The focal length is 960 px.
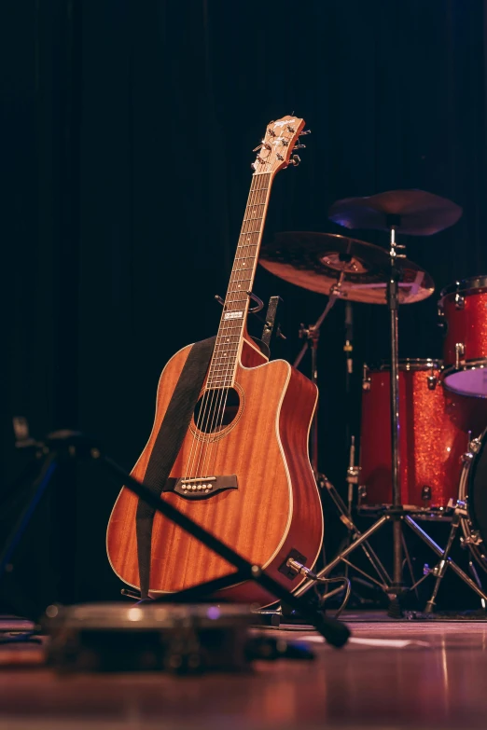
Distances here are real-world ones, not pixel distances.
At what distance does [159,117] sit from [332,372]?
4.49 ft

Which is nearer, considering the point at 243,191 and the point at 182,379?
the point at 182,379

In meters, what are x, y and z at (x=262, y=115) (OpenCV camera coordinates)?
(0.09, -1.13, 4.33)

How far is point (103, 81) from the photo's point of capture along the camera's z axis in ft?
13.5

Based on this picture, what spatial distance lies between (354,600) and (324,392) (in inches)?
36.5

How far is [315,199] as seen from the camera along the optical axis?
173 inches

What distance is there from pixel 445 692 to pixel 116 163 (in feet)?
10.5

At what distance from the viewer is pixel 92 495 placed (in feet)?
12.9

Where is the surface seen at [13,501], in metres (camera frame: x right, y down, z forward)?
(-0.41, 0.25, 1.73)

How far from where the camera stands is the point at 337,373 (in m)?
4.37

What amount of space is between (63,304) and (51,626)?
2624 mm

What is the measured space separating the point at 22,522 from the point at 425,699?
2.32ft

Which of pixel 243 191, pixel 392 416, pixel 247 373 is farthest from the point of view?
pixel 243 191

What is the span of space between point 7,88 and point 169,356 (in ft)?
4.30

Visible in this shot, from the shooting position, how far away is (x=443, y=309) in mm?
3832

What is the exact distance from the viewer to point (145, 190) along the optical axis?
4.13 metres

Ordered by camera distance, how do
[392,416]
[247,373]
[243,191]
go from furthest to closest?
[243,191] → [392,416] → [247,373]

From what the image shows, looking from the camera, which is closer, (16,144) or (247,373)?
(247,373)

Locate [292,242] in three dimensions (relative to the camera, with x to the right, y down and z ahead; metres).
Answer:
(0.19, -0.47, 3.67)

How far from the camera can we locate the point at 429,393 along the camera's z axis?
3.88 meters

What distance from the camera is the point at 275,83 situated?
436 cm

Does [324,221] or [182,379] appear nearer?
[182,379]

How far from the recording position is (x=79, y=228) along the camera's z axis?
3.89 meters
